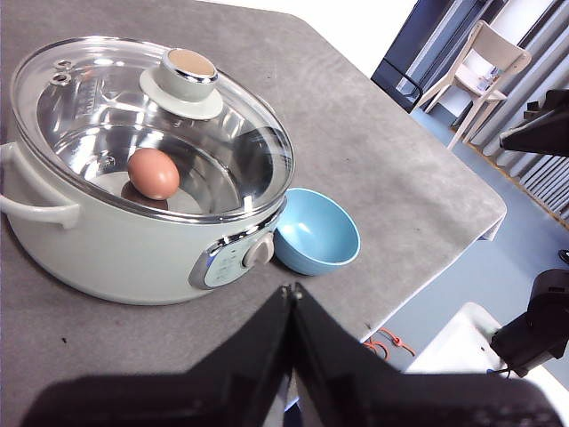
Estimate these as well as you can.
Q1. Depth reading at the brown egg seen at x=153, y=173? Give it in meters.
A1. It's 0.382 m away.

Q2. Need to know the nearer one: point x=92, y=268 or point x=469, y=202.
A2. Point x=92, y=268 sits closer.

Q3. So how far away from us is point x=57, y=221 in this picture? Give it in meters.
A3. It's about 0.273 m away.

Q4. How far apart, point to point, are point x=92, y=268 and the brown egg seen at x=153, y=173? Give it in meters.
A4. 0.109 m or so.

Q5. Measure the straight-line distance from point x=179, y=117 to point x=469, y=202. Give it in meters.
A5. They're about 0.673 m apart.

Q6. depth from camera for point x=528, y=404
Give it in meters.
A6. 0.052 m or so.

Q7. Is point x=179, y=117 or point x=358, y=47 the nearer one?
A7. Point x=179, y=117 sits closer.

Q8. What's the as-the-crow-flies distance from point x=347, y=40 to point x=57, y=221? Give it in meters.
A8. About 1.352 m.

